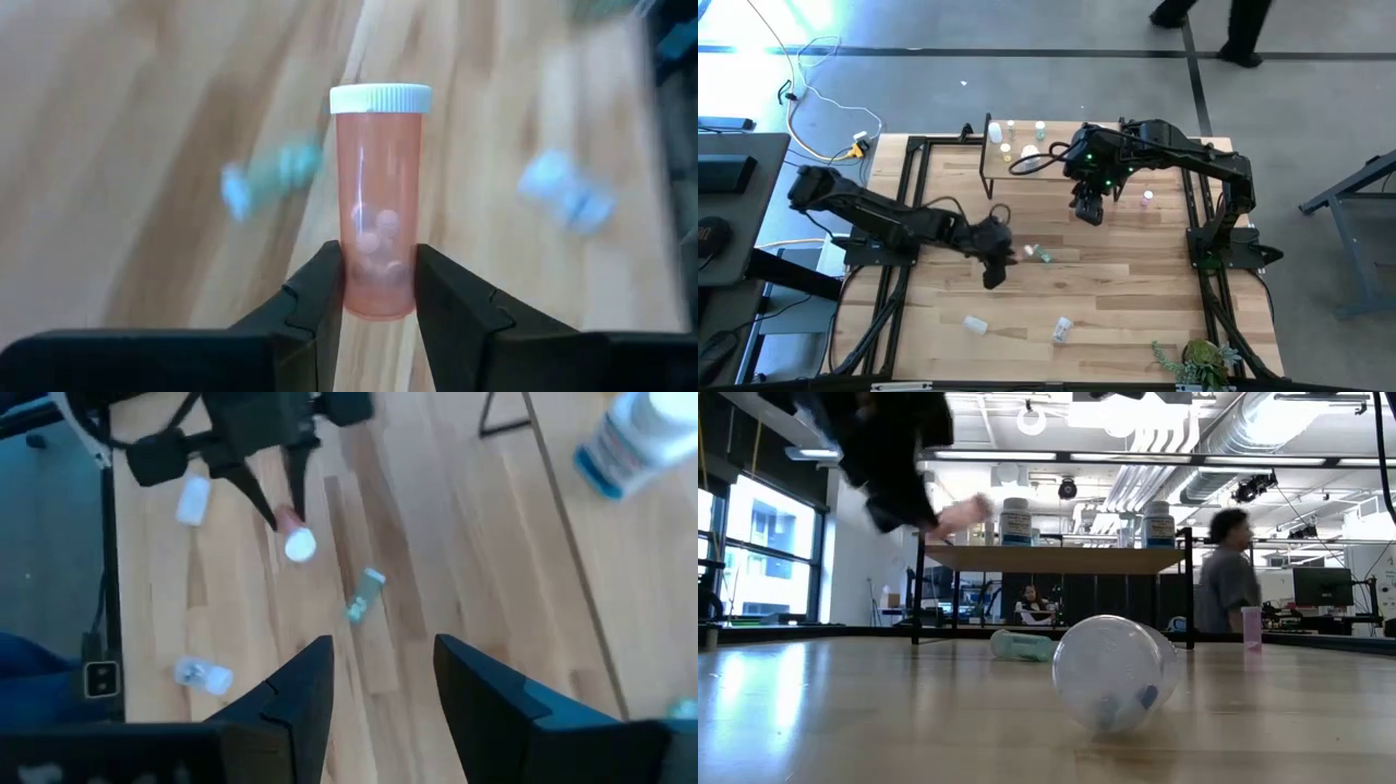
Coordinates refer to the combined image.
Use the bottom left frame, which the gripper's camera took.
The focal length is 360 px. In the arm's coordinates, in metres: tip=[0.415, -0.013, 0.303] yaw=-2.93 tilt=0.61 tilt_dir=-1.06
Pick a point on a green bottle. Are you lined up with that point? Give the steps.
Green bottle: at (365, 596)
Going straight down, the gripper lands at: (420, 661)
Offset right in the image ≈ -0.061 m
Offset up in the image ≈ 0.078 m
Image right, in the arm's axes = (cos(yaw), sin(yaw)) = (cos(-2.93), sin(-2.93)) = (-0.978, -0.210)
Image up, in the arm's axes = (-sin(yaw), cos(yaw)) = (0.210, -0.978)
Move = offset right × image right + offset up × image up = -0.061 × (-0.978, -0.210) + 0.078 × (0.210, -0.978) = (0.076, -0.063) m
New position = tip + move = (0.415, -0.013) + (0.076, -0.063) = (0.491, -0.076) m
Distance to move = √(0.076² + (-0.063)²) = 0.099 m
Lined up (within 0.02 m)? 0.099 ≥ 0.02, so no
